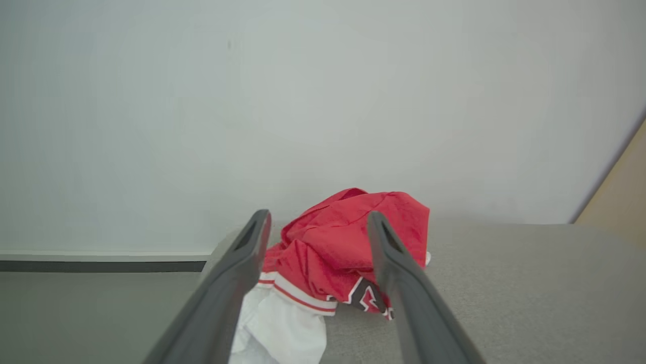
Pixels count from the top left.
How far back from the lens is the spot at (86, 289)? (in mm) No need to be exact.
596 mm.
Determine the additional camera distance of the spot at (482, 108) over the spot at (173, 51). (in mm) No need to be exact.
191 mm.
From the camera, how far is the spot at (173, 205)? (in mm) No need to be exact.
610 mm.
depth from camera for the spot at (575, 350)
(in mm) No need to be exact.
249 mm.
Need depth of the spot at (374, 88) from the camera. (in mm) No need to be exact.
569 mm.
